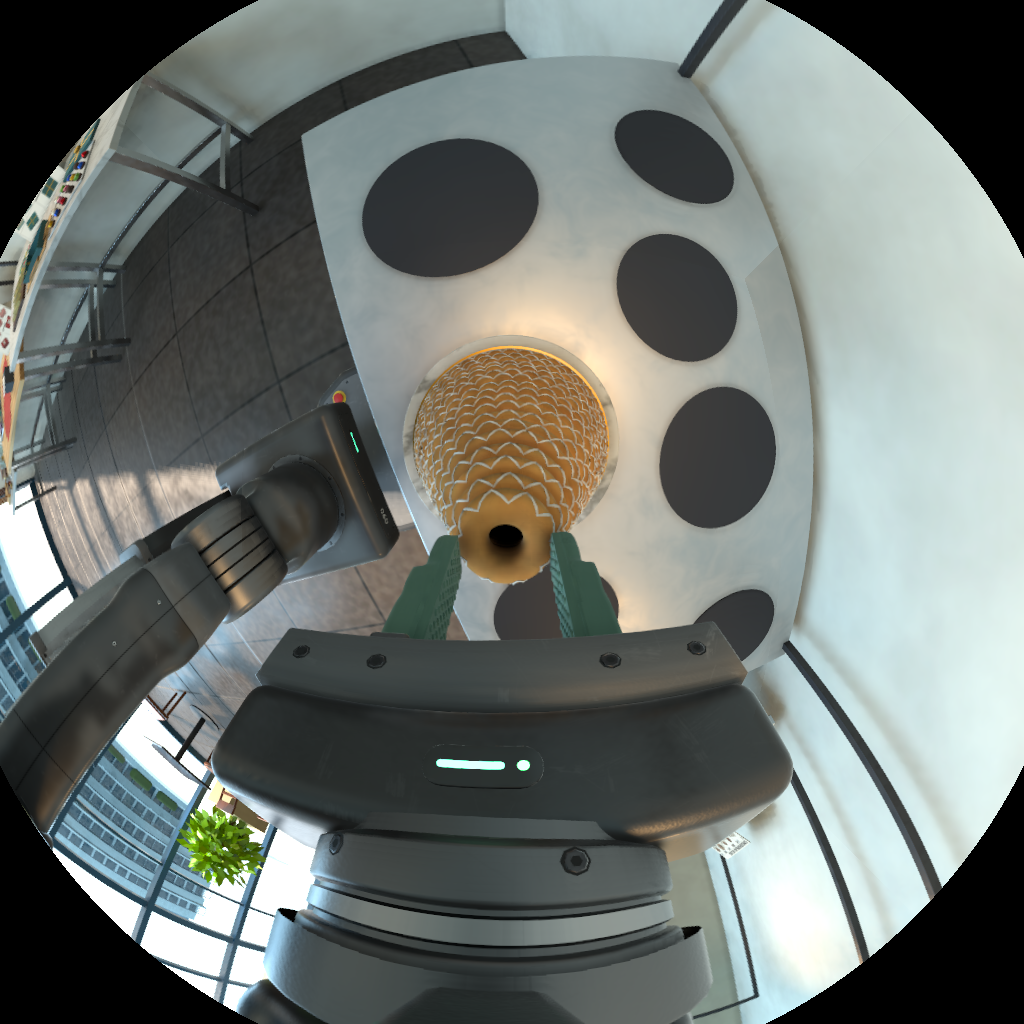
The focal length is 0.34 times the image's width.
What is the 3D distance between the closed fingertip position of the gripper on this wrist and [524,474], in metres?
0.04

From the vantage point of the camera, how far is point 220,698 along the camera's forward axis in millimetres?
2027

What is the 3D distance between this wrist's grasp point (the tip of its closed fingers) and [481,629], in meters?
0.44

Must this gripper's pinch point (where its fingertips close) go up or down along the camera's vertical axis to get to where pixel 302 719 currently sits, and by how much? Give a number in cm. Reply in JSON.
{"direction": "down", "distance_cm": 2.0}

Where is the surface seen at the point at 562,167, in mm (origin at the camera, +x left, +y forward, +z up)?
(-68, 295, 465)

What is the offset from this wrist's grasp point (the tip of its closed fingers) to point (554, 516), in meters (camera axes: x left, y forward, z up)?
(-0.025, 0.014, 0.017)

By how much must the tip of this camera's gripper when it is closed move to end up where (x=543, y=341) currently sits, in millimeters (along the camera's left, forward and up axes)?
(-39, 192, 211)

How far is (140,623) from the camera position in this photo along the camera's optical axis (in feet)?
0.49

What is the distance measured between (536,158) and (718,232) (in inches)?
10.90

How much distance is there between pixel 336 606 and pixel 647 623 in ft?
4.89

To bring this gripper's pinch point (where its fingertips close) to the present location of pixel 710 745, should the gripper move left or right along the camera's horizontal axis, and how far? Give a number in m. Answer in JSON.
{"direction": "right", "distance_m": 0.036}

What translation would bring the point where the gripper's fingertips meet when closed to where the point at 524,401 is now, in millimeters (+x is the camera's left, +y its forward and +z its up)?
(-12, 85, 101)

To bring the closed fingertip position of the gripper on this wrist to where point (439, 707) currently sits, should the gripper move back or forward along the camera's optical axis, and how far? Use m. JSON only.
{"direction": "back", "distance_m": 0.106}

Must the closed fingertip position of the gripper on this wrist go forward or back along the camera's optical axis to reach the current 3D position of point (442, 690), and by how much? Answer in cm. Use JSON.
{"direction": "back", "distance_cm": 10.3}

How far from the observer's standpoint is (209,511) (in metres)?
0.26

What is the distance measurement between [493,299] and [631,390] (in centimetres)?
21.3

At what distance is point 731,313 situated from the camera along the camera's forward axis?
1.182 ft

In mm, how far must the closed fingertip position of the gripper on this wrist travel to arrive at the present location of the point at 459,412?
136

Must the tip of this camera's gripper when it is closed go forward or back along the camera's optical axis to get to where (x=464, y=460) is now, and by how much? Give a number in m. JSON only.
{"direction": "forward", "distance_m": 0.036}

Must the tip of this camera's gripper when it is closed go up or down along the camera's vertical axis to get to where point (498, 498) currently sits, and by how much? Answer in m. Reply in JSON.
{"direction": "up", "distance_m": 0.025}
